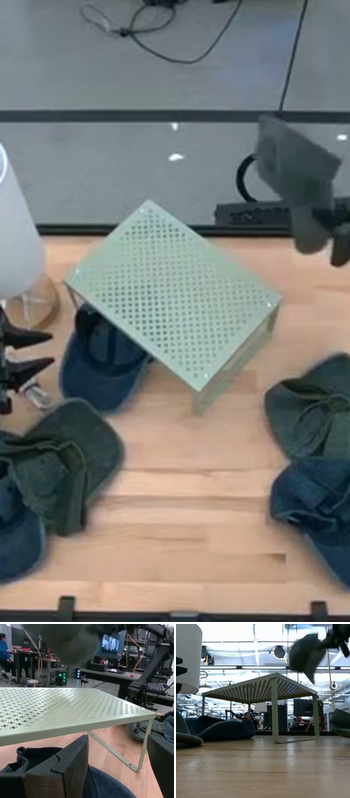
### Would you say pixel (21, 783) or the shelf near (43, 711) is farther from the camera? Answer in a sentence.
Of pixel (21, 783) and the shelf near (43, 711), the one farther from the camera is the shelf near (43, 711).

### If I'm looking through this camera, how far away is pixel (46, 691), in centimeters? Tell me briefly.
Along the camera's viewing axis, pixel (46, 691) is 38.8 centimeters out.

### If I'm looking through this camera, how far away is pixel (25, 691), in centimeters? Tell me briefly.
The z-distance from the camera to pixel (25, 691) is 36.1 centimeters.

### What's nearer the camera in this picture, pixel (114, 733) or pixel (91, 755)? Answer in a sentence.
In the depth comparison of pixel (114, 733) and pixel (91, 755), the closer one is pixel (91, 755).

### Taking depth into account, what's the distance between the shelf near (43, 711) and pixel (91, 755), in centimeters? Answer in a sentence.
The actual distance between the shelf near (43, 711) and pixel (91, 755) is close to 21.4 centimeters.

